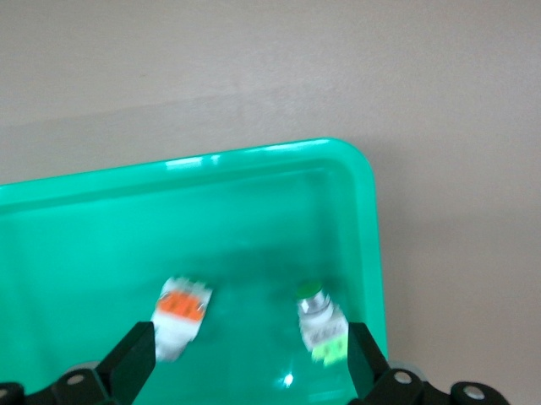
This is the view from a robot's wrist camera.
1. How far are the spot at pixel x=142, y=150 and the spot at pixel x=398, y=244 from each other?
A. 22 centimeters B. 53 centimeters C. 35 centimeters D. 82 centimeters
A. 22 centimeters
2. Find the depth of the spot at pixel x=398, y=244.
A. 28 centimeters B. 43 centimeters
A. 28 centimeters
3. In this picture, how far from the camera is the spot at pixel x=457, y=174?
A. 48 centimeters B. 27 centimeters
B. 27 centimeters
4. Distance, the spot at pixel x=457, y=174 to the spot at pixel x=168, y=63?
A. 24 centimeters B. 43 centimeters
A. 24 centimeters
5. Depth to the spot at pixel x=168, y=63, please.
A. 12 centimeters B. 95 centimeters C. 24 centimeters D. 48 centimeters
C. 24 centimeters
